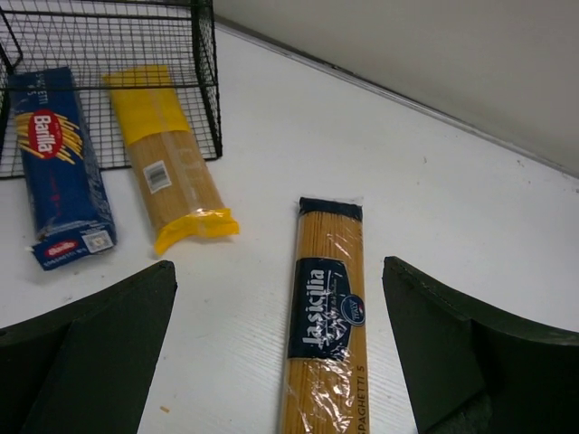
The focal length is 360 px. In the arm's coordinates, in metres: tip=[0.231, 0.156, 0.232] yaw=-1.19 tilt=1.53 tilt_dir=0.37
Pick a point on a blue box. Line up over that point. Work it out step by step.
Blue box: at (60, 163)
Going straight down, the gripper lands at: (245, 387)
Offset right in the image ≈ -0.205 m
Offset up in the image ≈ 0.192 m
Image right, in the arm's axes = (cos(yaw), sin(yaw)) = (cos(-1.19), sin(-1.19)) = (0.372, -0.928)
Image up, in the arm's axes = (-sin(yaw), cos(yaw)) = (0.928, 0.372)
Move = offset right × image right + offset up × image up = -0.205 × (0.372, -0.928) + 0.192 × (0.928, 0.372) = (0.102, 0.262) m
Goal = tip + move = (0.231, 0.156) + (0.102, 0.262) = (0.333, 0.418) m
Distance to move = √(0.102² + 0.262²) = 0.281 m
Lined up before the move (within 0.02 m)? 0.281 ≥ 0.02, so no
